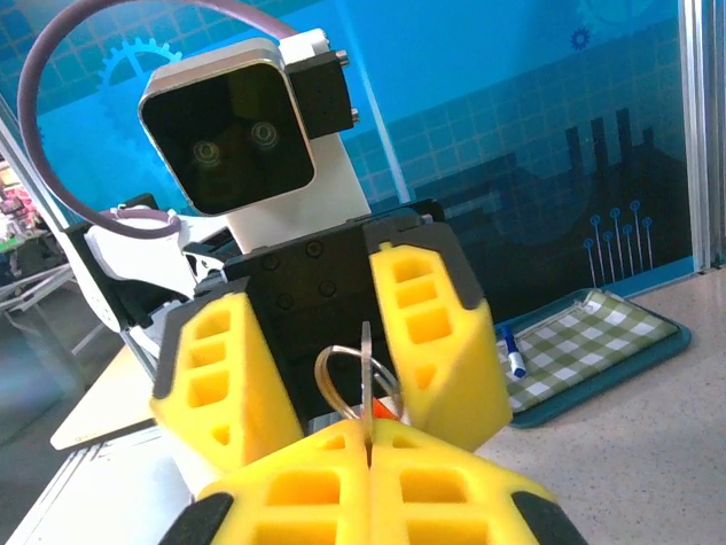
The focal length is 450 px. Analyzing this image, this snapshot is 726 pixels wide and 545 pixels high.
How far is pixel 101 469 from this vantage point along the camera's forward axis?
84.8 cm

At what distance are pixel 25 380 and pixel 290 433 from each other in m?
3.565

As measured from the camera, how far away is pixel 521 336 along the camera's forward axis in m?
0.760

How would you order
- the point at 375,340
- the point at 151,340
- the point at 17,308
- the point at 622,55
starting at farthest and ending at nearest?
the point at 17,308 > the point at 622,55 > the point at 151,340 > the point at 375,340

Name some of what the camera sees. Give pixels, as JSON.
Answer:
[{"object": "grey metal key", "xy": [367, 370]}]

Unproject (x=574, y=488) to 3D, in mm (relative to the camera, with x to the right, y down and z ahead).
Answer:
(239, 244, 500)

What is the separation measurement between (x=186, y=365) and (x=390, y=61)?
0.656m

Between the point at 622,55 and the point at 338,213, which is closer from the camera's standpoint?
the point at 338,213

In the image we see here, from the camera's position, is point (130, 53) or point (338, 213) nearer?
point (338, 213)

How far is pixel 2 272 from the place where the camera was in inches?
124.52

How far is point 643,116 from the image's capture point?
0.731 meters

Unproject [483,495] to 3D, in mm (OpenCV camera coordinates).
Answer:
(17, 31, 63)

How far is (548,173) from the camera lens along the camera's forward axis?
2.474ft

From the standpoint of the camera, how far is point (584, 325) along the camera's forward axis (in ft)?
2.408

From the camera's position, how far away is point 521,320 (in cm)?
78.7

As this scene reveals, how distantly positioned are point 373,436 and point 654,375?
66.3 cm

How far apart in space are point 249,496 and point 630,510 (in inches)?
21.16

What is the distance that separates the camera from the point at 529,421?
59.9 cm
